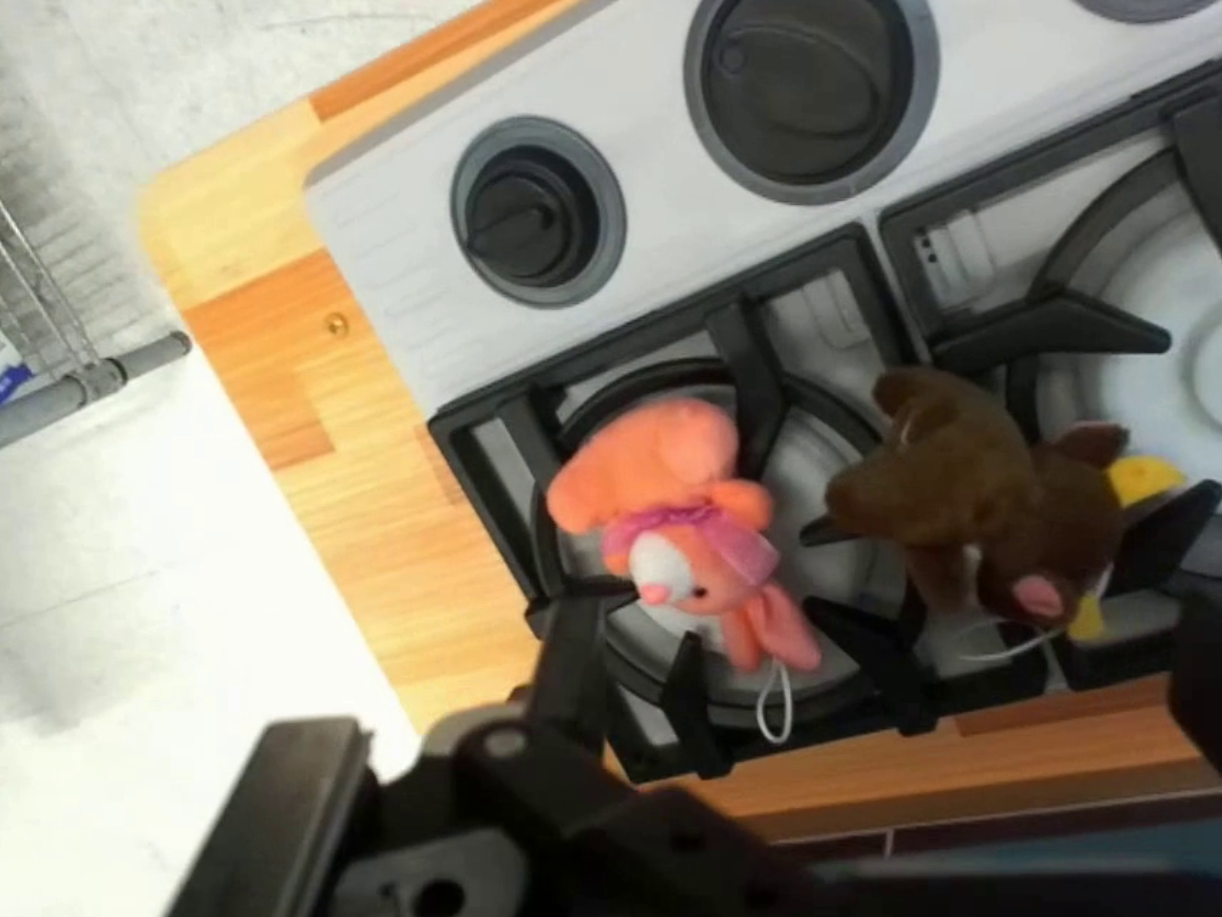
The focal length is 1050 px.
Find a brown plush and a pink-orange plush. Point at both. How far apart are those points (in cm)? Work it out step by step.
Brown plush: pixel (973, 490), depth ~ 22.7 cm
Pink-orange plush: pixel (693, 533), depth ~ 26.7 cm
Difference across the image ~ 6.2 cm
Depth difference = 26.7 - 22.7 = 4.0 cm
Distance = sqrt(difference across the image**2 + depth difference**2) = sqrt(6.2**2 + 4.0**2) = 7.4 cm
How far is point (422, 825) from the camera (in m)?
0.11
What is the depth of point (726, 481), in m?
0.26
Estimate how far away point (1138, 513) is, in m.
0.26
